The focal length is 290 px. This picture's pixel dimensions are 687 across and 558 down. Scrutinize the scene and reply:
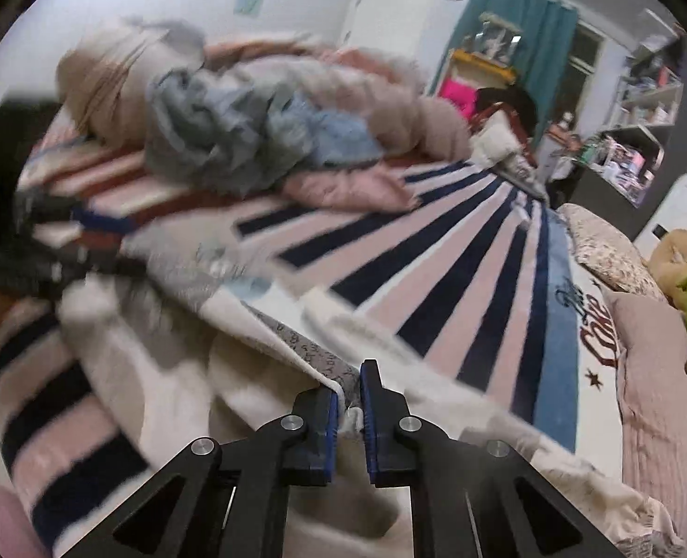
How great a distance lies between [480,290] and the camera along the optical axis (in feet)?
1.11

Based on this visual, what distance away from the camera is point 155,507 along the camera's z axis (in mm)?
40

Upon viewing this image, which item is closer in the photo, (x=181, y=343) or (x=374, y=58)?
(x=181, y=343)

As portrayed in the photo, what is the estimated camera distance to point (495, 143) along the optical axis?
144.8 cm

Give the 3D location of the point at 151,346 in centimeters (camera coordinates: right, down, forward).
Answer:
(-11.6, 3.9, 14.1)

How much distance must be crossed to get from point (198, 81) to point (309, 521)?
0.57 m

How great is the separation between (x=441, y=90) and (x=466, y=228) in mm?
2415

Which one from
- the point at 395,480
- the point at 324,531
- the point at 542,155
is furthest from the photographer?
the point at 542,155

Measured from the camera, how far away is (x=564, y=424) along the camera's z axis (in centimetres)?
19.6

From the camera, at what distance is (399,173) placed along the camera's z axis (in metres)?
0.62

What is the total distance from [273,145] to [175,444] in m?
0.34

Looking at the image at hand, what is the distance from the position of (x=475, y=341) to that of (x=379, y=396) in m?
0.21

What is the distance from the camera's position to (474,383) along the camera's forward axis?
219 mm

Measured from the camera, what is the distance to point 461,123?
0.80 metres

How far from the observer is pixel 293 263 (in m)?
0.28

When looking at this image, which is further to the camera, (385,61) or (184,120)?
(385,61)

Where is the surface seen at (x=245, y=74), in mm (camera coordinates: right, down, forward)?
(-219, -465, 500)

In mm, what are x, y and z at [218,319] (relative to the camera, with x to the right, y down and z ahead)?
(-59, 18, 125)

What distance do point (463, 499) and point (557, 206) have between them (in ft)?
6.81

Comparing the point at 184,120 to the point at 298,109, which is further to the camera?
the point at 298,109

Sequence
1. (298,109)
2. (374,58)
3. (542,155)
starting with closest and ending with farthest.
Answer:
(298,109), (374,58), (542,155)

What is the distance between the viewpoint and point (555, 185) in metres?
1.42

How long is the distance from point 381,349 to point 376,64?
78.6cm
